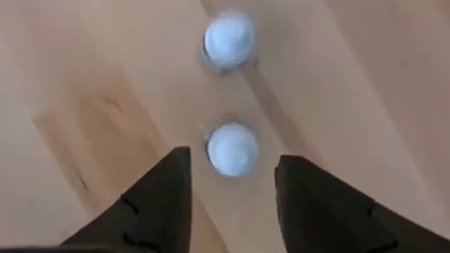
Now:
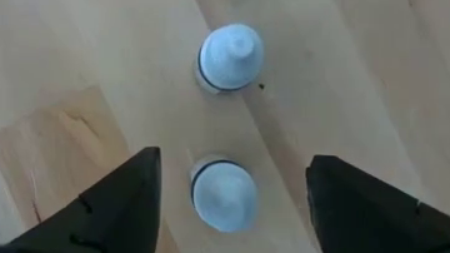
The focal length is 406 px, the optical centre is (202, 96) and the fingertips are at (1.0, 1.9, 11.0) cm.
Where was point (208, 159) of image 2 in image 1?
[217, 124]
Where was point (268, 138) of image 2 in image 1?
[264, 104]
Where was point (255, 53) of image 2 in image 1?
[249, 37]
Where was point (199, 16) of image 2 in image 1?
[199, 7]
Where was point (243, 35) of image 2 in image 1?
[238, 24]
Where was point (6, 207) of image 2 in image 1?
[58, 179]
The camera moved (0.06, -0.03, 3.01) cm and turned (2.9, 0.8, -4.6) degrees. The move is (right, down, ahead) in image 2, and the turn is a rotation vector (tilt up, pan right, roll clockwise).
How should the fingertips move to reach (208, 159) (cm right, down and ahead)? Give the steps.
Match in image 1: (217, 124)
Lens distortion: small, but the shift is too small to rely on once the turn is undone
Estimated depth ≈ 14.2 cm
Right of the camera = (x - centre x) · depth / focal length = (208 - 202) · 14.2 / 406 = 0.2 cm
Down from the camera = (y - centre y) · depth / focal length = (159 - 96) · 14.2 / 406 = 2.2 cm
Offset = (right, down, depth) - fingertips = (0.2, 2.2, 14.2) - (1.0, 1.9, 11.0) = (-0.8, 0.3, 3.2) cm
Between the fingers? no
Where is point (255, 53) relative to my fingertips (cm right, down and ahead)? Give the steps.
Match in image 1: (249, 37)
Lens distortion: small
Without the rotation = (249, 37) rotated by (-2.9, -0.8, 4.6) degrees = (247, 62)
Parallax in y = 62 - 53 = 9 px, too small to triangulate
Estimated depth ≈ 10.5 cm
Right of the camera = (x - centre x) · depth / focal length = (255 - 202) · 10.5 / 406 = 1.4 cm
Down from the camera = (y - centre y) · depth / focal length = (53 - 96) · 10.5 / 406 = -1.1 cm
Offset = (right, down, depth) - fingertips = (1.4, -1.1, 10.5) - (1.0, 1.9, 11.0) = (0.4, -3.0, -0.5) cm
Between the fingers? no
